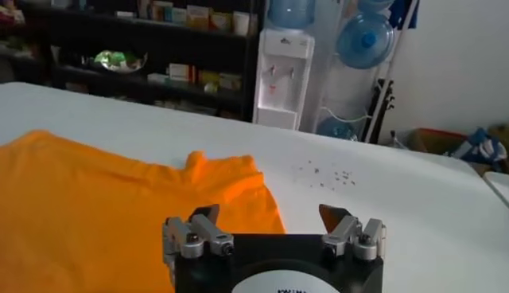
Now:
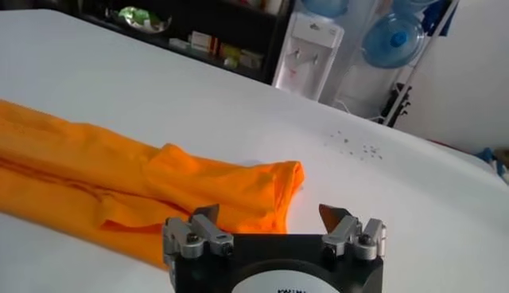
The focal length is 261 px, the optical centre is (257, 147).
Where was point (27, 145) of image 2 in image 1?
out of view
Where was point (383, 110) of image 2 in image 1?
[369, 108]
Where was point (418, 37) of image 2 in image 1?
[388, 33]
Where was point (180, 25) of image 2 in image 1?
[157, 58]
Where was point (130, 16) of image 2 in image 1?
[106, 60]
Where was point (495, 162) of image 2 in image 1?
[489, 141]
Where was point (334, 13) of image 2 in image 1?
[302, 24]
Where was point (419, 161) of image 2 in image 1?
[396, 177]
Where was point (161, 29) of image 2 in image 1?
[138, 66]
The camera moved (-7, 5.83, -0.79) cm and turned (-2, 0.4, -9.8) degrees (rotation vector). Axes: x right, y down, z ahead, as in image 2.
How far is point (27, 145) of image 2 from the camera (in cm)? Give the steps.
In image 1: out of view, so can't triangulate
Depth by eye ~ 30.0 cm
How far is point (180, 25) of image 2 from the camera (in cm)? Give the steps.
In image 1: (157, 58)
Lens distortion: small
Without the rotation = (157, 58) rotated by (2, -0.4, 9.8) degrees = (171, 31)
Disparity in x = 171 - 180 = -9 px, too small to triangulate
Depth by eye ~ 192.0 cm
